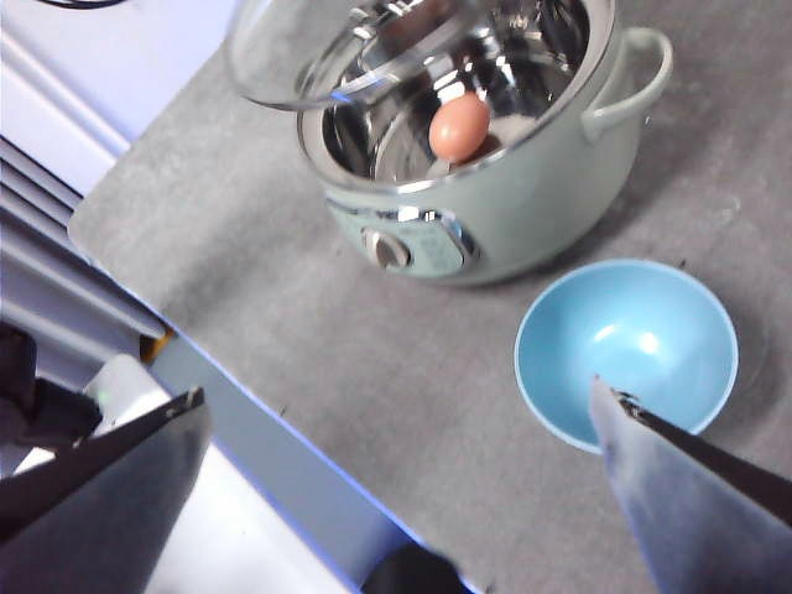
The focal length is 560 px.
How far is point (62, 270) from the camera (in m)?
1.452
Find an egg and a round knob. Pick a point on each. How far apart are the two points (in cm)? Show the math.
Egg: pixel (460, 123), depth ≈ 42.8 cm
Round knob: pixel (386, 250), depth ≈ 39.1 cm
Gap across the image ≈ 11.5 cm
Depth gap = 42.8 − 39.1 = 3.7 cm
Distance = √(gap across the image² + depth gap²) = √(11.5² + 3.7²) = 12.1 cm
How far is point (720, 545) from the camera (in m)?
0.091
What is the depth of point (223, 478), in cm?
47.2
